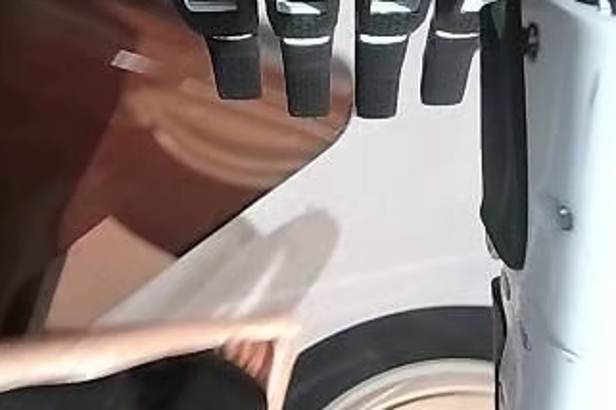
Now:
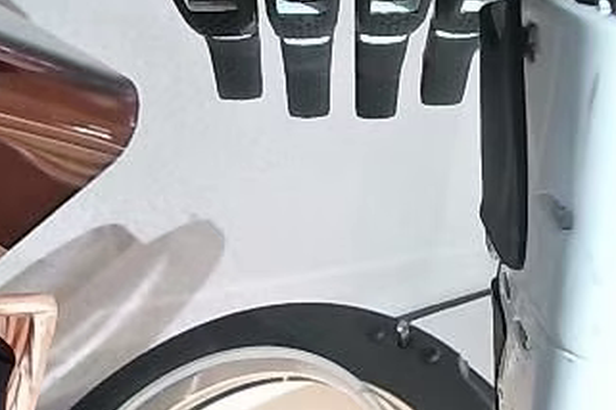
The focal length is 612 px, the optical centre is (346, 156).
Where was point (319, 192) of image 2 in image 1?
[429, 179]
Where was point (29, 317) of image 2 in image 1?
[268, 343]
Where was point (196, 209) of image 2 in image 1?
[312, 199]
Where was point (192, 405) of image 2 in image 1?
out of view
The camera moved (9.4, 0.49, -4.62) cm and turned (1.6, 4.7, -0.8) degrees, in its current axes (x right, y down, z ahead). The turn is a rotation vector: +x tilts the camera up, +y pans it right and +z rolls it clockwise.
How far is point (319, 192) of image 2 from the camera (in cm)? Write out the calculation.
Same point in image 1: (429, 179)
Lens distortion: small
Without the rotation = (429, 179) rotated by (-1.6, -4.7, 0.8) degrees = (378, 197)
Shift in x = 378 − 319 = 59 px
Pixels from centre = 378 − 346 = 32 px
Depth = (focal length × move right − pixels from centre × move ahead) / shift = (612 × 9.4 − 32 × (-4.62)) / 59 = (5752.8 − (-147.84)) / 59 = 5900.64 / 59 = 100.0 cm
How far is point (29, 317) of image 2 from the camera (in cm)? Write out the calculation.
Same point in image 1: (268, 343)
Lens distortion: small
Without the rotation = (268, 343) rotated by (-1.6, -4.7, 0.8) degrees = (213, 363)
Shift in x = 213 − 29 = 184 px
Pixels from centre = 213 − 346 = -133 px
Depth = (focal length × move right − pixels from centre × move ahead) / shift = (612 × 9.4 − (-133) × (-4.62)) / 184 = (5752.8 − 614.46) / 184 = 5138.34 / 184 = 27.9 cm
